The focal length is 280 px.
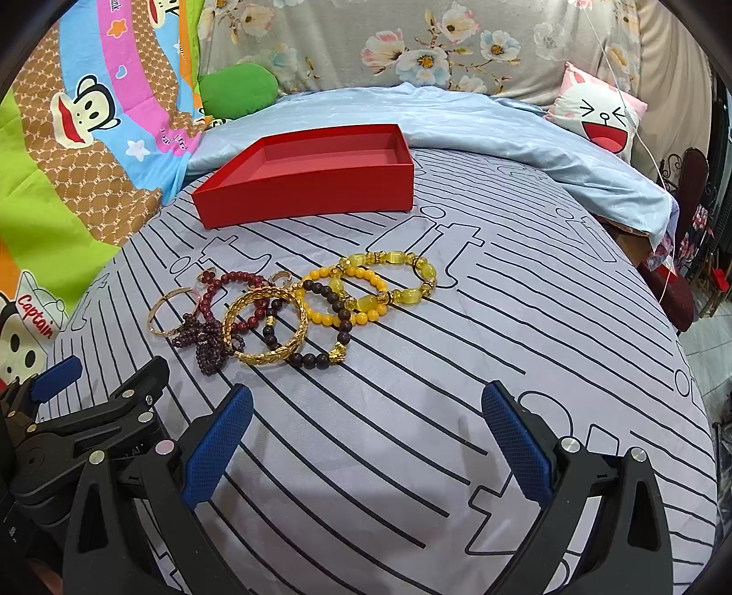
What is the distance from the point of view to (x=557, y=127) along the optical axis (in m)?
0.658

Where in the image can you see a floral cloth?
[411,41]

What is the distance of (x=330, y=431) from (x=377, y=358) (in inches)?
2.00

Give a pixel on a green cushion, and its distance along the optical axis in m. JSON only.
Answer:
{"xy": [238, 89], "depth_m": 0.742}

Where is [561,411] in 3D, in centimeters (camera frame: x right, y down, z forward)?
(11.0, 5.9, 12.5)

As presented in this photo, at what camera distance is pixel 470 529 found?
3.58 inches

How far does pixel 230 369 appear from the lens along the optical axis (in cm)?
16.1

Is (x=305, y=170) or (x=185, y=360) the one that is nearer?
(x=185, y=360)

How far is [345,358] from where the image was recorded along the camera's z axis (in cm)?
16.3

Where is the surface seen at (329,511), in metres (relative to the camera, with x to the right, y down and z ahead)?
(-0.017, 0.092, 0.103)

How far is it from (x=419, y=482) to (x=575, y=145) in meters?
0.816

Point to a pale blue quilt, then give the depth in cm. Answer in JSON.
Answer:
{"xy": [457, 123], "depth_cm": 48.3}

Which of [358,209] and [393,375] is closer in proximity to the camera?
[393,375]

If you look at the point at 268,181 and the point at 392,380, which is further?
the point at 268,181

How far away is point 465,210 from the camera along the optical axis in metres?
0.270

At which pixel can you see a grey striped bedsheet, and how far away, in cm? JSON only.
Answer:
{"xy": [481, 347], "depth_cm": 15.9}

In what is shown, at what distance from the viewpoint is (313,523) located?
9.9 cm

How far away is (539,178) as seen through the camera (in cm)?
35.7

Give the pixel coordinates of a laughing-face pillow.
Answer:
[600,121]

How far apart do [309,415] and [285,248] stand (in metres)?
0.154

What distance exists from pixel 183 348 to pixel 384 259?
167 millimetres

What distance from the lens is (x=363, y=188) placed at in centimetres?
25.1
